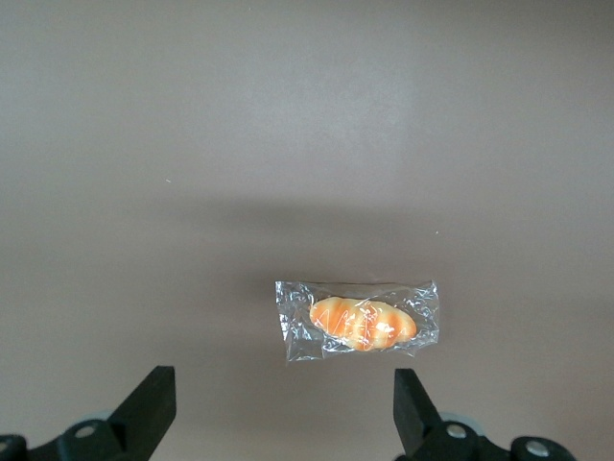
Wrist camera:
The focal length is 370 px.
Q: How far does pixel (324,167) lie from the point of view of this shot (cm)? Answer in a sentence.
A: Pixel (324,167) lies at roughly 44.0 cm from the camera.
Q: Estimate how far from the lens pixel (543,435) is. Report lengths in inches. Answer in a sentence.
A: The z-distance from the camera to pixel (543,435) is 20.2 in.
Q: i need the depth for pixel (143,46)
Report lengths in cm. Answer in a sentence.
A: The camera is separated from pixel (143,46) by 41.4 cm.
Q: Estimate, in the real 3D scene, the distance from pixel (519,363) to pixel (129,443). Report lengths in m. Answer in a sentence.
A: From pixel (519,363) to pixel (129,443) it is 0.516 m.
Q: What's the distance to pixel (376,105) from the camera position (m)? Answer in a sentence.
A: Measured from the camera, pixel (376,105) is 0.425 m away.
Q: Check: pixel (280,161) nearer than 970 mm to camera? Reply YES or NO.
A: YES
